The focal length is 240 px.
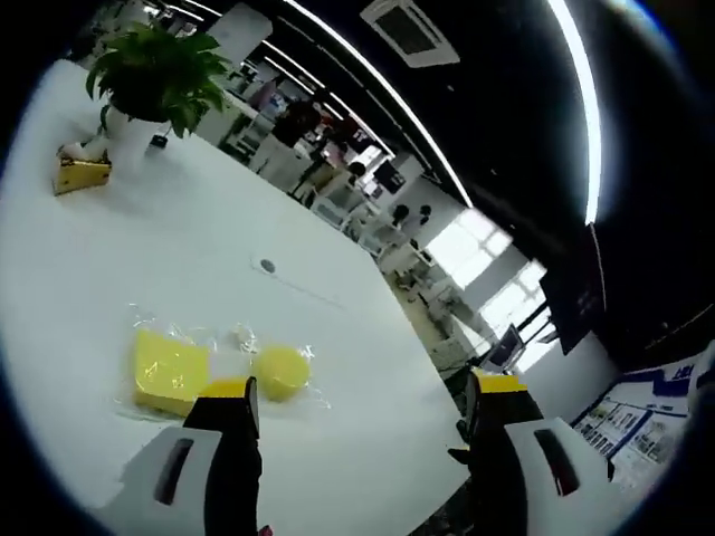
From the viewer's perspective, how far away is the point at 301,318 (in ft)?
1.57

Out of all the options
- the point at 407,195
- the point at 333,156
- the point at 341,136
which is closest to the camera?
the point at 341,136

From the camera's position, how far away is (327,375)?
0.41 metres

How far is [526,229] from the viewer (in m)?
3.87

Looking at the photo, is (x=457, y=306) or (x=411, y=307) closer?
(x=411, y=307)

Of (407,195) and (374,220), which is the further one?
(407,195)

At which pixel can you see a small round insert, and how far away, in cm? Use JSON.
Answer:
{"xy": [266, 265], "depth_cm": 51.6}

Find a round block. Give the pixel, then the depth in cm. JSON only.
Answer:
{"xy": [282, 371], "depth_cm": 29.3}

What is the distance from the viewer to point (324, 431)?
299mm

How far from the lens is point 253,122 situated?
2.28 meters

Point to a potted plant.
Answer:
(156,73)

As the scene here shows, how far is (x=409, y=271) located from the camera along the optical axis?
16.453ft

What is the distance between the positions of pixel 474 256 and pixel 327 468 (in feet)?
18.64

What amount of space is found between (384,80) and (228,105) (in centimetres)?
248.2

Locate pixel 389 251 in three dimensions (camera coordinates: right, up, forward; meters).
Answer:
(0.491, 0.285, 4.203)

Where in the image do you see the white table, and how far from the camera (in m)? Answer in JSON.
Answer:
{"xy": [369, 346], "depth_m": 0.606}

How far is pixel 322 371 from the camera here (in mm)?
407

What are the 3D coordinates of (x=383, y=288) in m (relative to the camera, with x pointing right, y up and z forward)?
(0.102, -0.097, 1.099)

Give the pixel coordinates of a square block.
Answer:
[168,369]

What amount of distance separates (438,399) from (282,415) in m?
0.58

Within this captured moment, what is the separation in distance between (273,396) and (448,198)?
6.80 meters

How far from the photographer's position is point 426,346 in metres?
3.49
